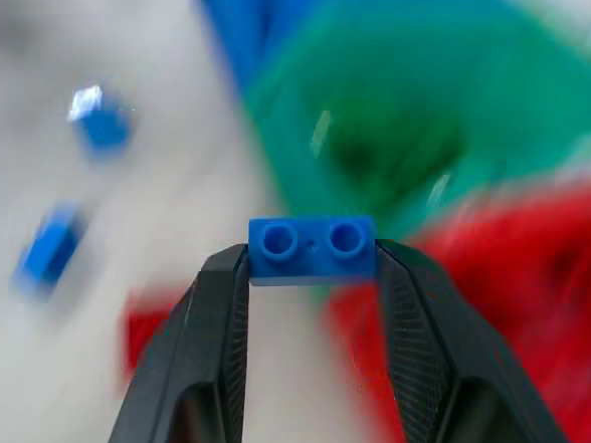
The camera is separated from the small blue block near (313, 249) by 99 millimeters.
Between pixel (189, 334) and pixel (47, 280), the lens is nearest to pixel (189, 334).
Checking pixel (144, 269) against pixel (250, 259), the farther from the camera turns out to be pixel (144, 269).
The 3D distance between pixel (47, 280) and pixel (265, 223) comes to 129 millimeters.
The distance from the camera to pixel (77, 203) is 207 millimeters.
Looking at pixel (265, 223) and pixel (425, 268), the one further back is pixel (265, 223).
